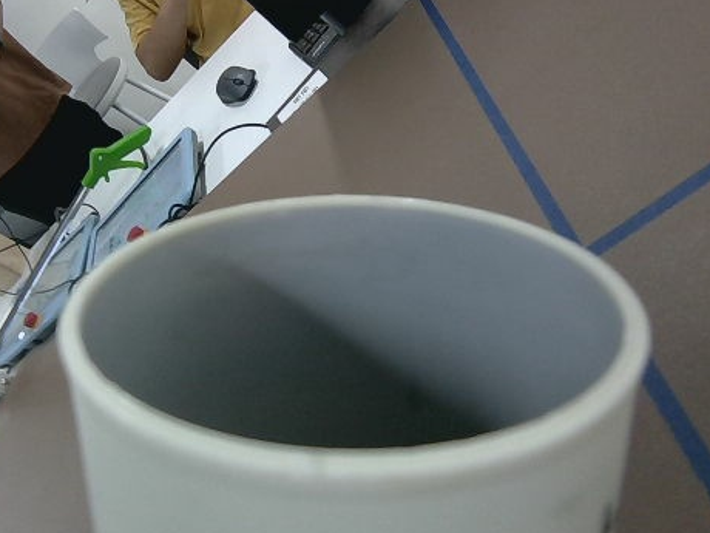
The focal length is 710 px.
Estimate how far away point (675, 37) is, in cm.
43.9
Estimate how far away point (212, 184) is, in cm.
115.6
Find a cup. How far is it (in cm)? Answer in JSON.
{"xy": [338, 379], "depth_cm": 15.1}
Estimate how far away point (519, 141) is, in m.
0.498
